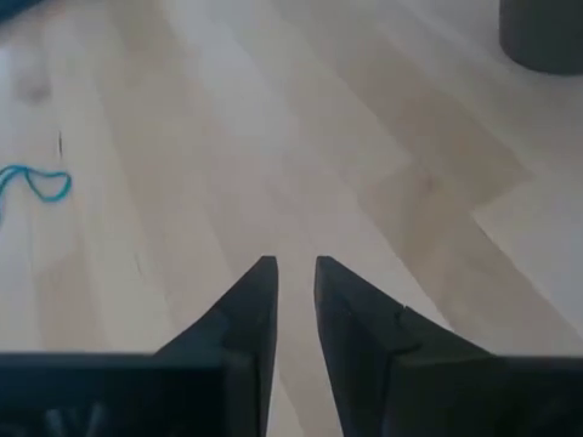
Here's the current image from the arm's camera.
[request] Which one is closer up, the surface at (118,141) or the surface at (373,267)? Answer in a sentence.
[reply] Comparing the surface at (118,141) and the surface at (373,267), the smaller distance from the camera belongs to the surface at (373,267).
[request] Not the pixel distance, the real one: how far is the surface at (429,345) from the surface at (556,336)? Round it. Answer in a sentence.
[reply] In the real scene, the surface at (429,345) and the surface at (556,336) are separated by 18 centimeters, point to point.
[request] Depth-wise, which is further back, the surface at (556,336) or the surface at (295,227)? Answer in a sentence.
[reply] Between the surface at (556,336) and the surface at (295,227), the one lying at greater depth is the surface at (295,227).
[request] Give the depth of the surface at (486,26) relative to the camera. Round it. Answer in a sentence.
[reply] From the lens, the surface at (486,26) is about 31 centimeters away.
[request] how far the surface at (118,141) from the surface at (295,227)
Round it. Answer in a sentence.
[reply] A straight line from the surface at (118,141) to the surface at (295,227) would be 19 centimeters long.
